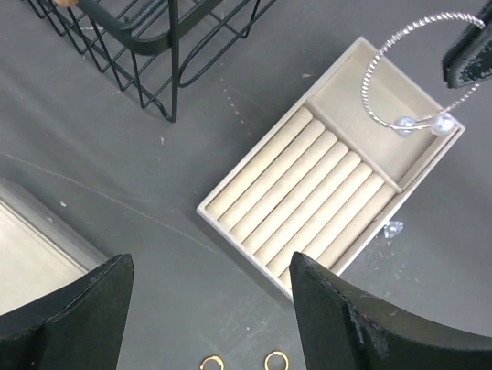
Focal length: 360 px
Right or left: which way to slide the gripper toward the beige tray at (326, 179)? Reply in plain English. With respect to the fingers, the beige tray at (326, 179) is located on the right.
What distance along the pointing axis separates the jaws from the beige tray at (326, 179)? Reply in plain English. For the fingertips to be even with the beige tray at (326, 179), the arm must advance 0.164 meters.
